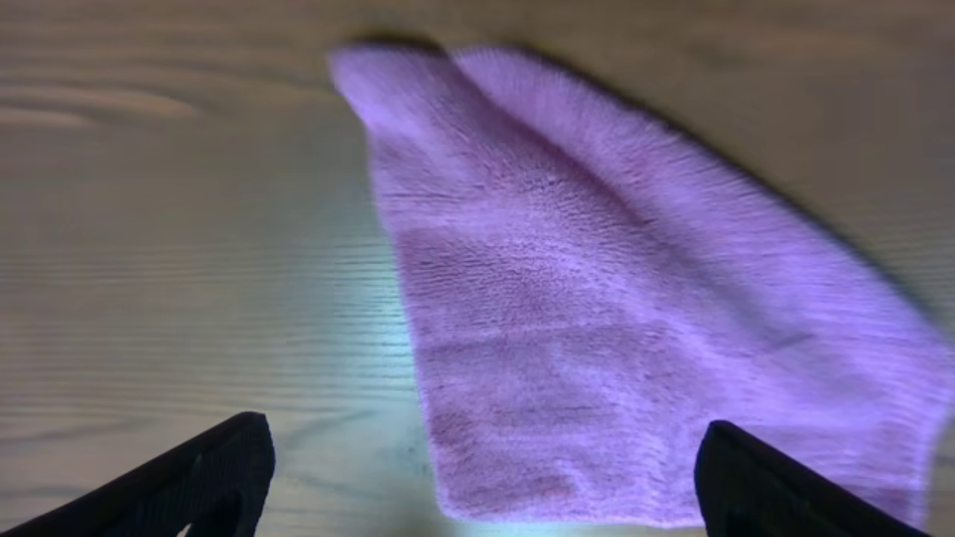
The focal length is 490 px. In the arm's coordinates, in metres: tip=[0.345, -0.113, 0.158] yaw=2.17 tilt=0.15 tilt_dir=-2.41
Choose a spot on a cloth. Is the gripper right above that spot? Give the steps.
Cloth: at (637, 306)
Spot straight below the gripper: (486, 239)
Gap right in the picture ≈ 0.082 m
Gap up in the picture ≈ -0.036 m
Picture right, in the arm's axes = (cos(yaw), sin(yaw)) = (cos(2.17), sin(2.17)) = (-0.564, 0.826)
Picture up, in the arm's axes = (-sin(yaw), cos(yaw)) = (-0.826, -0.564)
Move = gap right × picture right + gap up × picture up = 0.082 × (-0.564, 0.826) + (-0.036) × (-0.826, -0.564) = (-0.017, 0.088) m
Goal = tip + move = (0.345, -0.113) + (-0.017, 0.088) = (0.328, -0.025) m
Length of the move = √((-0.017)² + 0.088²) = 0.090 m
Lined up (within 0.02 m)? 0.090 ≥ 0.02, so no
